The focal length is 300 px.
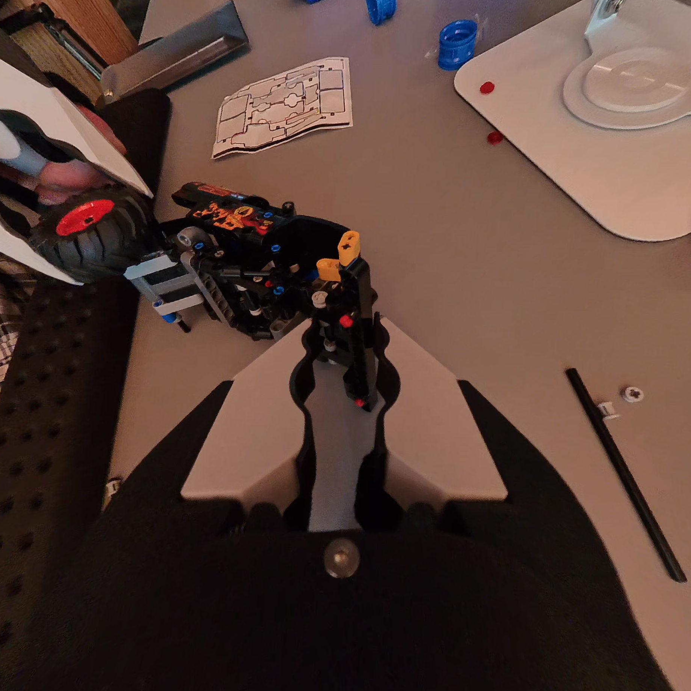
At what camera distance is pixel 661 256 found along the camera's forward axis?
0.176 m

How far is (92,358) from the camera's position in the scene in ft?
0.731

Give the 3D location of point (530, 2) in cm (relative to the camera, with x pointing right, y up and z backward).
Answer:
(17.1, 31.7, -28.3)

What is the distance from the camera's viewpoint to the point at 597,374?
162 mm

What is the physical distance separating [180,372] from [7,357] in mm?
194

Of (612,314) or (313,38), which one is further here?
(313,38)

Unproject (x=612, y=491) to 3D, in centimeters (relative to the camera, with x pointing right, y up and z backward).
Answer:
(12.6, -6.9, -14.3)

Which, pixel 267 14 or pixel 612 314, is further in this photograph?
pixel 267 14

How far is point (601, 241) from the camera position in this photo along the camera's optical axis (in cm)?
18.8

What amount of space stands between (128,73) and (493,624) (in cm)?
61.6

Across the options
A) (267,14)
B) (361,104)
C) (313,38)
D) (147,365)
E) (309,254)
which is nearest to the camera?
(309,254)

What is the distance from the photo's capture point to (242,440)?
73mm

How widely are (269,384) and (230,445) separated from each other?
0.023 metres

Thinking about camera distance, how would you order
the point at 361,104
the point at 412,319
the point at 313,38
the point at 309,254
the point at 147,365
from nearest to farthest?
the point at 309,254, the point at 412,319, the point at 147,365, the point at 361,104, the point at 313,38

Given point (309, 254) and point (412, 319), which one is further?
point (412, 319)

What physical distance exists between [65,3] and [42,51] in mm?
82

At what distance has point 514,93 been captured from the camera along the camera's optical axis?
0.796 ft

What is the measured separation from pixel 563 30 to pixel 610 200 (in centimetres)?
18.2

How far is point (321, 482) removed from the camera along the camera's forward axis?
0.174 metres

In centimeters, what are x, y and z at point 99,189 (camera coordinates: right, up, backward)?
(-13.5, 8.6, -16.6)

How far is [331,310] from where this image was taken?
131 mm

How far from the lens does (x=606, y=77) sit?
21.6cm

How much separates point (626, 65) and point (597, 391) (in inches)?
9.41
